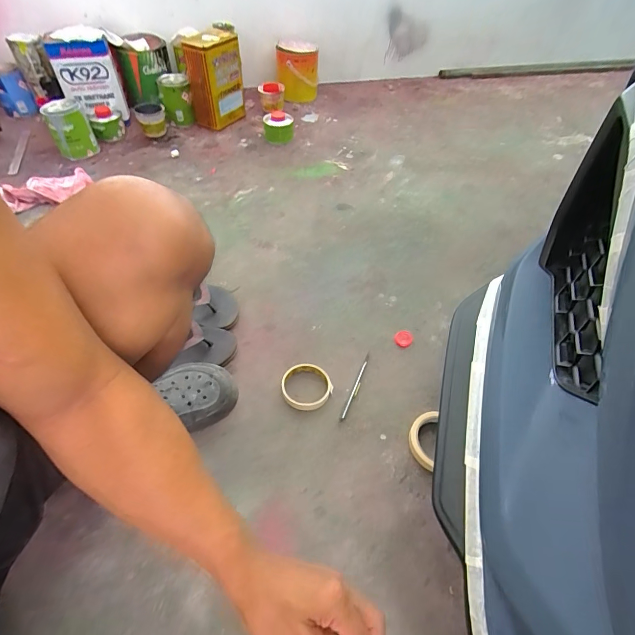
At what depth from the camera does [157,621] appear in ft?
1.546

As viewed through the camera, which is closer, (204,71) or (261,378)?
(261,378)

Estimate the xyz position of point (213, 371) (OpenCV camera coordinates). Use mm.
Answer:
(-172, 89, 633)

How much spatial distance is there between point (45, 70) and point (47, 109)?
0.937 ft

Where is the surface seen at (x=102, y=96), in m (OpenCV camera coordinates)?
(-0.683, -0.702, 1.214)

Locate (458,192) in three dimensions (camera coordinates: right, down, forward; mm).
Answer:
(399, -353, 1085)

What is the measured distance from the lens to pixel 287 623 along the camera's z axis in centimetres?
30.4

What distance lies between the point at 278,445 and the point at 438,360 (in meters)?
0.337

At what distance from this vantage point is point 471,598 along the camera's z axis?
33.2 centimetres

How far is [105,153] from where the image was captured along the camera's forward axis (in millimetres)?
1188

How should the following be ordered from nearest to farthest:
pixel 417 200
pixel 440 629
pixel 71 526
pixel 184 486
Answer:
1. pixel 184 486
2. pixel 440 629
3. pixel 71 526
4. pixel 417 200

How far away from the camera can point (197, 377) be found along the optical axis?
2.053 feet

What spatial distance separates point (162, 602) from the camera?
48.3 centimetres

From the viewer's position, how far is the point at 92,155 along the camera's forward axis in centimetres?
116.5

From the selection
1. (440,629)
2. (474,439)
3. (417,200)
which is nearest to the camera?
(474,439)

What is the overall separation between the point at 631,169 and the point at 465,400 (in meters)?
0.279

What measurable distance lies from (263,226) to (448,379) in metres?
0.645

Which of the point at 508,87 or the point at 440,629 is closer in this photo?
the point at 440,629

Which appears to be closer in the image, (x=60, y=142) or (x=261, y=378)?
(x=261, y=378)

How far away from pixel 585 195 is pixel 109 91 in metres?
1.381

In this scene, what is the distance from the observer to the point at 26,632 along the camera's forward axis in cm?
46.2

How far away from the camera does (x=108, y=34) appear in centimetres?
123.2

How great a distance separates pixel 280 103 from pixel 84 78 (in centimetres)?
60.2
